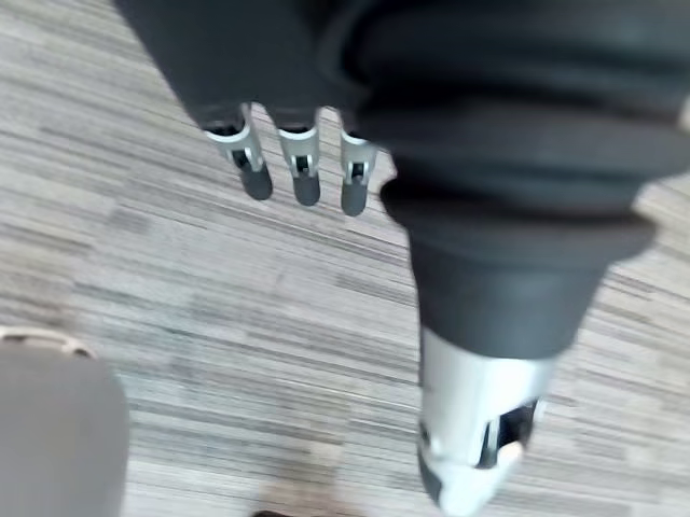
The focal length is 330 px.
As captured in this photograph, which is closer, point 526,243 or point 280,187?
point 526,243

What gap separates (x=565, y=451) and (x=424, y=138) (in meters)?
0.814

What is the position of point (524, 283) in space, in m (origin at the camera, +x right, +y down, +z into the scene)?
(0.041, 0.004, 0.077)

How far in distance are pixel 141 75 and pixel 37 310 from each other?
1.467ft

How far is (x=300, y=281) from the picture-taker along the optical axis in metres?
0.596

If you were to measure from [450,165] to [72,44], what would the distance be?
0.839 m

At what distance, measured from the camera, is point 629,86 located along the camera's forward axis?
0.205 ft

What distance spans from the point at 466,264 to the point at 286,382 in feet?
1.771

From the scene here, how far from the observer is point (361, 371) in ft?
1.940

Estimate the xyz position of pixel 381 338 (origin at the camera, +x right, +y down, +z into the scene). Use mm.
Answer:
(53, 132, 611)

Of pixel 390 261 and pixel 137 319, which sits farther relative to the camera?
pixel 390 261

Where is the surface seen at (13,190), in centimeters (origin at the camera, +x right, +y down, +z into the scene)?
(-54.1, -12.6, 51.2)

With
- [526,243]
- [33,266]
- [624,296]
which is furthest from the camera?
[624,296]

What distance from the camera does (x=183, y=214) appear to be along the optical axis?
0.570 metres

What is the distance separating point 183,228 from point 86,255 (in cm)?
14.7

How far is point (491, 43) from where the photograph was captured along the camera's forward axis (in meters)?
0.060

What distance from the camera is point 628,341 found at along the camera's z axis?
0.723m

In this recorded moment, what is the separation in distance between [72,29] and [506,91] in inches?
34.14

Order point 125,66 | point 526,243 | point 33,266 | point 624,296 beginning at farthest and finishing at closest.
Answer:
point 624,296
point 125,66
point 33,266
point 526,243

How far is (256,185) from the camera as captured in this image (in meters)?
0.136

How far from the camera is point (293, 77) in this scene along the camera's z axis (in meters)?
0.071

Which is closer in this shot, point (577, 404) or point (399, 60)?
point (399, 60)

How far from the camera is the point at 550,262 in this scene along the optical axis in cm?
6.5
